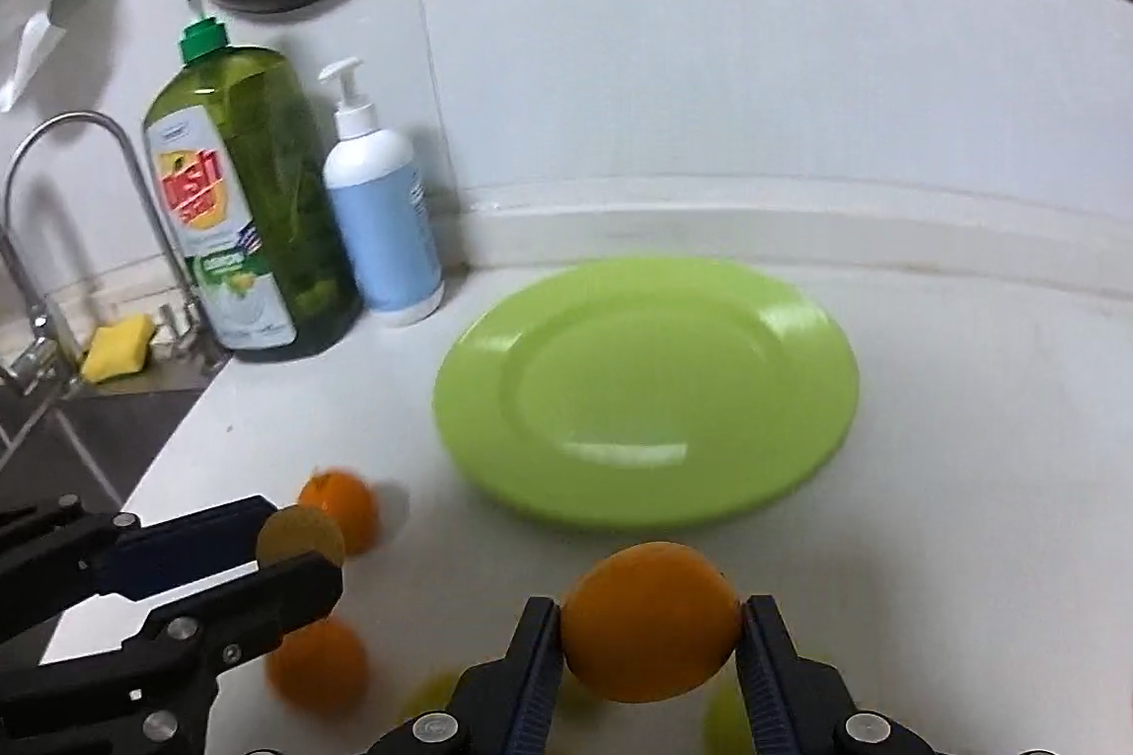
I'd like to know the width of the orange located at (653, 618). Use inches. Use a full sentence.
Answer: To fit around the orange located at (653, 618), the fingers should spread 1.4 in.
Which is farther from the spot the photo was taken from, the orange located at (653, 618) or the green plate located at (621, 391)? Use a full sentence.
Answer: Between the orange located at (653, 618) and the green plate located at (621, 391), the object deeper in the scene is the green plate.
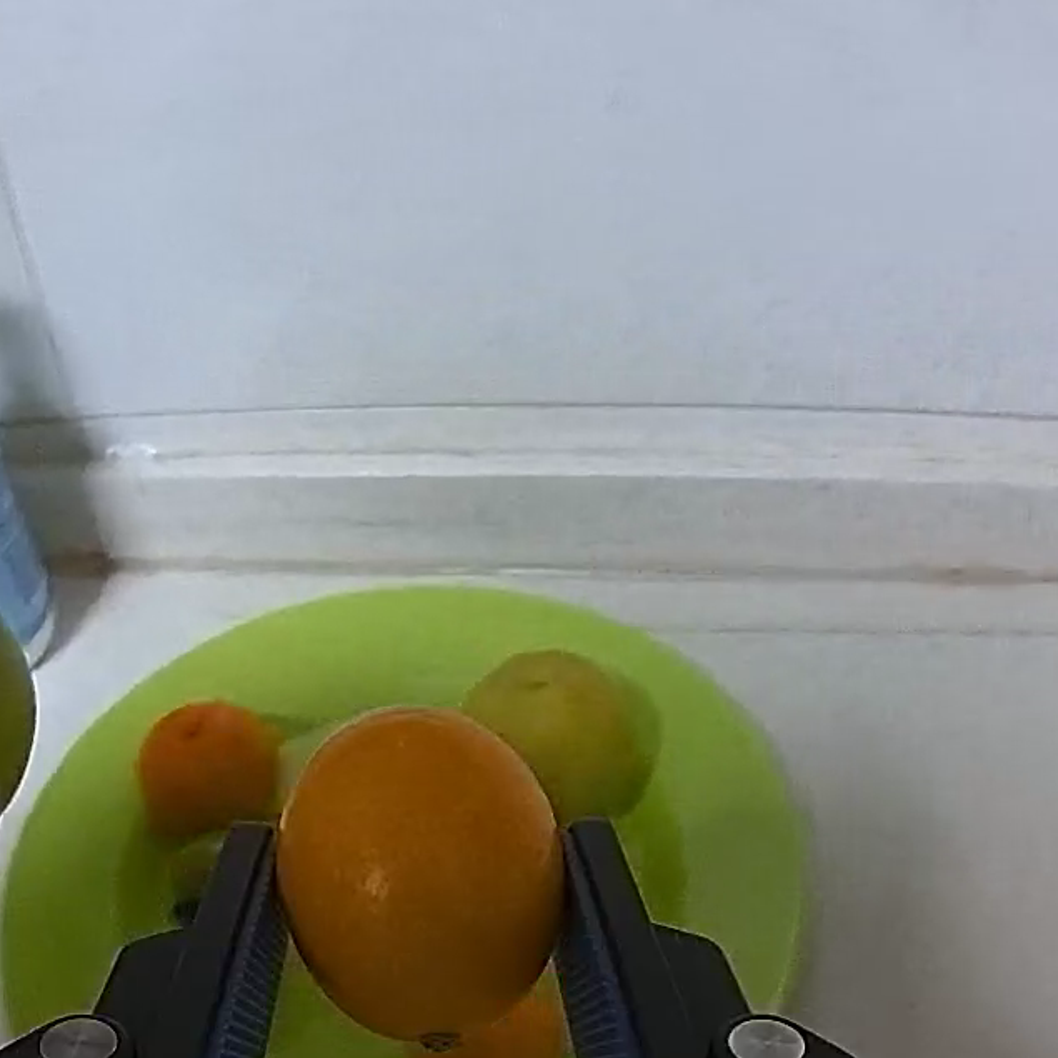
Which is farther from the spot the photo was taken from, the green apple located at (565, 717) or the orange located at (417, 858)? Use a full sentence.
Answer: Between the green apple located at (565, 717) and the orange located at (417, 858), the object deeper in the scene is the green apple.
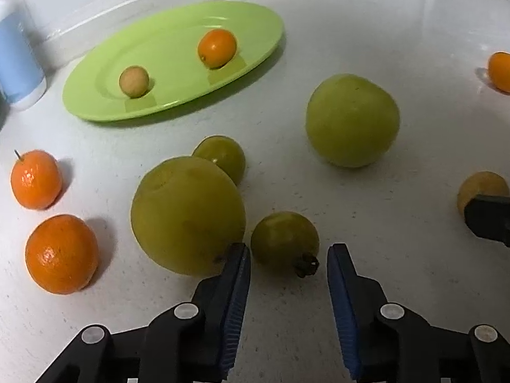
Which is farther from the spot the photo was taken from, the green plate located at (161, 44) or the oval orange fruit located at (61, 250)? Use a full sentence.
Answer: Between the green plate located at (161, 44) and the oval orange fruit located at (61, 250), the object deeper in the scene is the green plate.
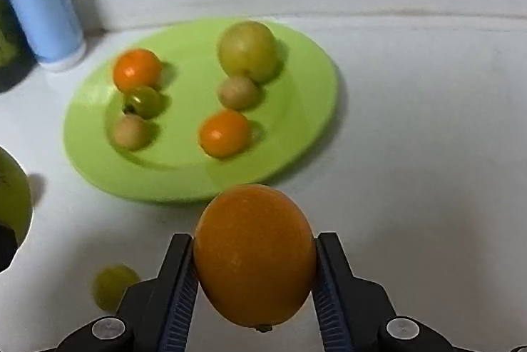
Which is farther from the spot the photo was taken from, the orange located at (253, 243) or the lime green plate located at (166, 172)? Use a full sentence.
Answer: Between the orange located at (253, 243) and the lime green plate located at (166, 172), the object deeper in the scene is the lime green plate.
